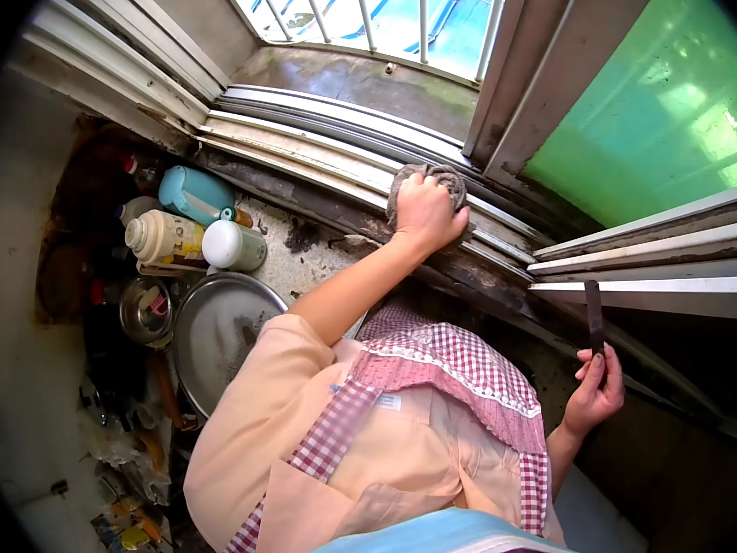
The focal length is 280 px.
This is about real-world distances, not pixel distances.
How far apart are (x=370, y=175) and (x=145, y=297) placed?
68.3 centimetres

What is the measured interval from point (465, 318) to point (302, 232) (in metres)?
0.951

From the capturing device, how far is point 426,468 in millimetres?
166

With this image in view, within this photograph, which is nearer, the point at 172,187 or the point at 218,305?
the point at 172,187

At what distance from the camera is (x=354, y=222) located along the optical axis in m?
0.488

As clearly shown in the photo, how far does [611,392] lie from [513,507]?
6.17 inches

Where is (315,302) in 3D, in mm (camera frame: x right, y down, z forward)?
(-64, 30, 332)

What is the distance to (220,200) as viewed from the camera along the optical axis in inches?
25.31

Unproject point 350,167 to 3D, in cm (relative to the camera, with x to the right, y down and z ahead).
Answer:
(-3.0, -18.2, 44.9)

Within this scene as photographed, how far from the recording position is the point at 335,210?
0.494 meters

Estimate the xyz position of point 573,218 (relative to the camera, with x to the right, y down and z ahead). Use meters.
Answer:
(0.335, -0.098, 0.368)

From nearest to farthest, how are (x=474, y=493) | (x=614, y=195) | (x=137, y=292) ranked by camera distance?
(x=474, y=493) → (x=614, y=195) → (x=137, y=292)

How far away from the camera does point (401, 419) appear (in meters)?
0.207

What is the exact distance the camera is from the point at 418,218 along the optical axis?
350 mm

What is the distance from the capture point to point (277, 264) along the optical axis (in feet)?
2.271

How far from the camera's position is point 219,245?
54.7 cm

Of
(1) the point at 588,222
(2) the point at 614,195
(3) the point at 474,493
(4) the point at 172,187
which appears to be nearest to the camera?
(3) the point at 474,493

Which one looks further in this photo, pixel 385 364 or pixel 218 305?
pixel 218 305

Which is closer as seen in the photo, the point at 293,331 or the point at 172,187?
the point at 293,331

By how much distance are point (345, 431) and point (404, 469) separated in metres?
0.052

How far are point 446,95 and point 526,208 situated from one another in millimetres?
272

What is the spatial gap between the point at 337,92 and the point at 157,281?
655mm

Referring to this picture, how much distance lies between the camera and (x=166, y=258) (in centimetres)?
49.2
